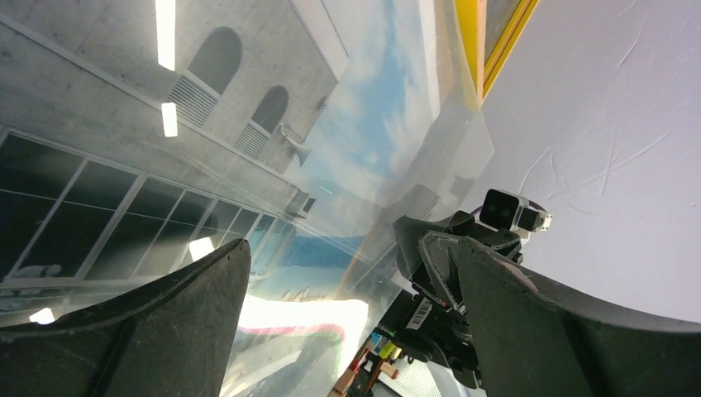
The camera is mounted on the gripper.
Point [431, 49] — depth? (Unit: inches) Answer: 10.3 inches
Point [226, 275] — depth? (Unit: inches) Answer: 4.7 inches
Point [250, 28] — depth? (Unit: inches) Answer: 4.4 inches
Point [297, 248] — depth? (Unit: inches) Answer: 9.1 inches
